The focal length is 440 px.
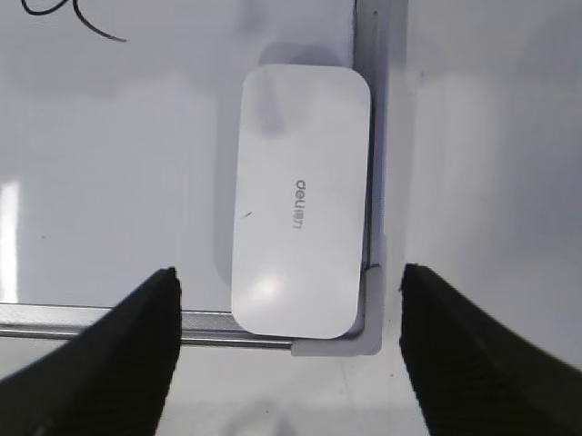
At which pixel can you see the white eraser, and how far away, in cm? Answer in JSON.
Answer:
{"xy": [299, 201], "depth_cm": 20.8}

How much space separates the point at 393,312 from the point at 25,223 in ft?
0.689

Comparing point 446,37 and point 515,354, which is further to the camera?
point 446,37

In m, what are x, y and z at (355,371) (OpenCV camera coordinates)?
(0.035, 0.096, 0.253)

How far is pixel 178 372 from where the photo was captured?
25.5cm

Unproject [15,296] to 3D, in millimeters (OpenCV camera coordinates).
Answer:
(-154, 53, 250)

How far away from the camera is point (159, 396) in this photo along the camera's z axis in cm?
10.5

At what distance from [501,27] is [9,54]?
0.266 m

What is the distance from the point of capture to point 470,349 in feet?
0.268

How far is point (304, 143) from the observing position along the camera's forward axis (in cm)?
20.9

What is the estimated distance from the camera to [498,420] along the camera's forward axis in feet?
0.233

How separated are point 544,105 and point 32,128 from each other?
27.8cm

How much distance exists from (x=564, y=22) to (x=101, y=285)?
0.288 m

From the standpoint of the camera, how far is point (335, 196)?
20.8 cm

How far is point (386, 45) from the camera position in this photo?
0.240m

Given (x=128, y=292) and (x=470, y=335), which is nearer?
(x=470, y=335)

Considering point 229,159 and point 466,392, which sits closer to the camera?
point 466,392

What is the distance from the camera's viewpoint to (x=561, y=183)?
24.3 cm
